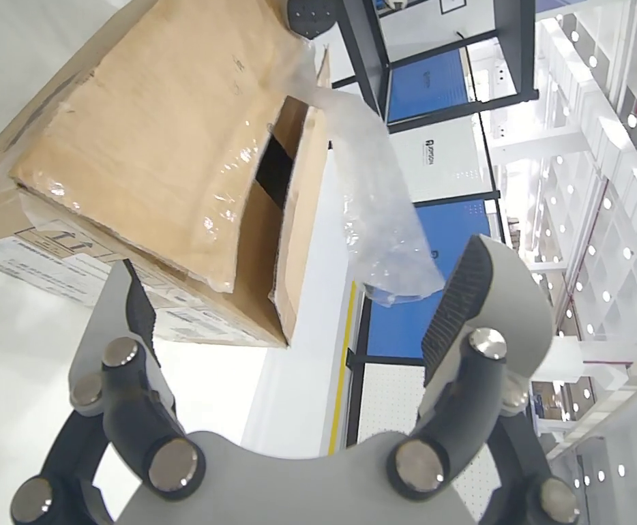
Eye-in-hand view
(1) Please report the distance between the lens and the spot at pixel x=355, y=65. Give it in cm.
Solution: Roughly 67.7 cm
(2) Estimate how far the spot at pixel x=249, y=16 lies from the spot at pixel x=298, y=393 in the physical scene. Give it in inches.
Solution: Roughly 71.5 in
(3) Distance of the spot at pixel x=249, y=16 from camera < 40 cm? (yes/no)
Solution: Yes
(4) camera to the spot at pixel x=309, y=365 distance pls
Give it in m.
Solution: Roughly 1.937 m
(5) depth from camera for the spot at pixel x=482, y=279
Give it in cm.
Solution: Roughly 8.9 cm
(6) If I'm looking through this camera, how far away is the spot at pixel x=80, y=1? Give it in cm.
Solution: Roughly 29.1 cm
